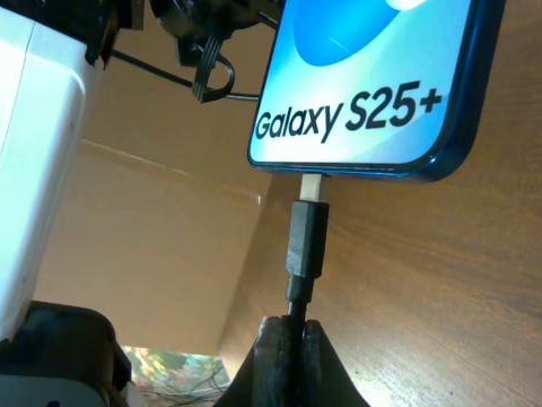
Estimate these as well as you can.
The camera sees the phone at (x=376, y=68) at a depth of 0.078 m.
Point (x=457, y=245) has a depth from the camera of 0.362 m.
The range from the camera to point (x=337, y=286) is 0.531 m.
Weighing the charger at (x=307, y=240) against point (x=31, y=74) for camera distance, the nearer is the charger at (x=307, y=240).
